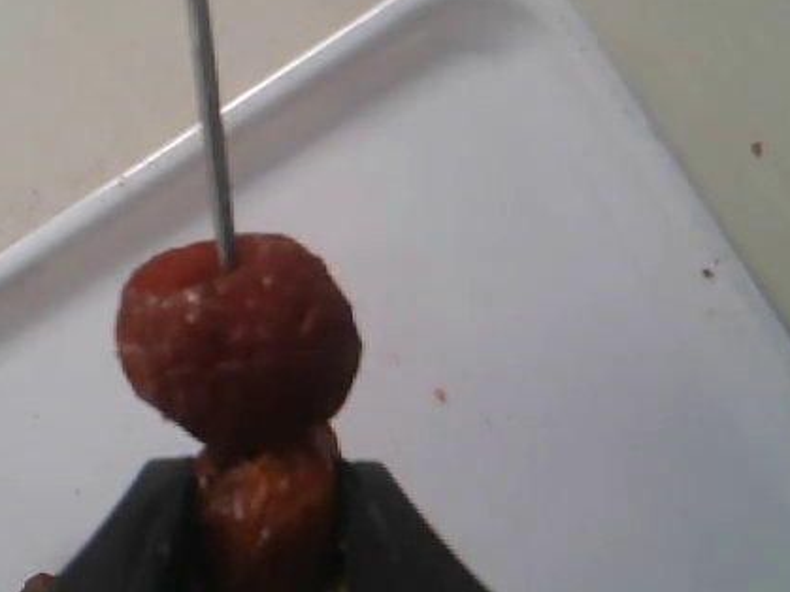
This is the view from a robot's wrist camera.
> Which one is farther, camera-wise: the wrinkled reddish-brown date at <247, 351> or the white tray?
white tray
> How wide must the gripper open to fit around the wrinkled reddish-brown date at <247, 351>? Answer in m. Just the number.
0.026
